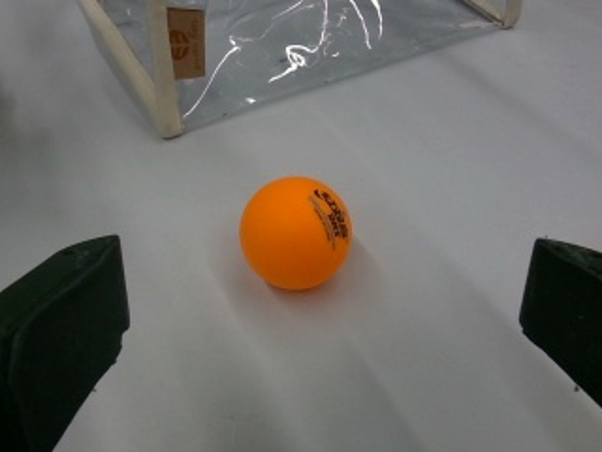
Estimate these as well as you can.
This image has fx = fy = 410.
Does the orange ball @ (296, 230) fit in 6.7 centimeters of space side to side?
A: Yes B: No
=> A
